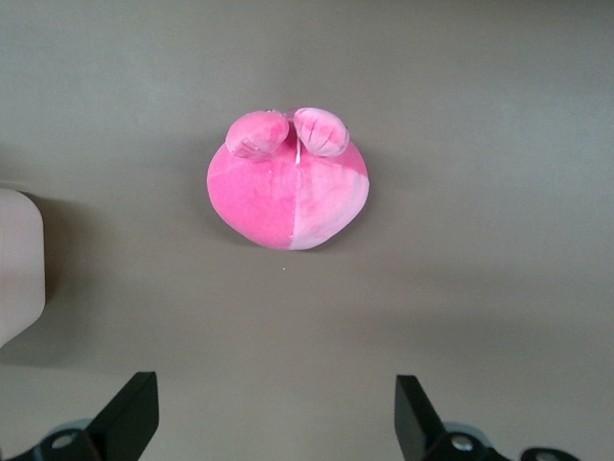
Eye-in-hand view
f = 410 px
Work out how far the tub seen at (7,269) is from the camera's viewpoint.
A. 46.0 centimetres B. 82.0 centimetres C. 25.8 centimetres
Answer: A
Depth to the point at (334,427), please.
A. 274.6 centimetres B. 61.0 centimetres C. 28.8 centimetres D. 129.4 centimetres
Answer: B
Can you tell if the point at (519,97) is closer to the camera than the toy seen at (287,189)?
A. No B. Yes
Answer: A
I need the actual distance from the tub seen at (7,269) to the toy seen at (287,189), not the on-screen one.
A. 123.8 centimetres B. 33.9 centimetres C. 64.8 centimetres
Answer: B
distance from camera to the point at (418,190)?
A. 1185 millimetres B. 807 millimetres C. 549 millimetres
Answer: C
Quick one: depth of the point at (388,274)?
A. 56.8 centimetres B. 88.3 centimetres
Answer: A
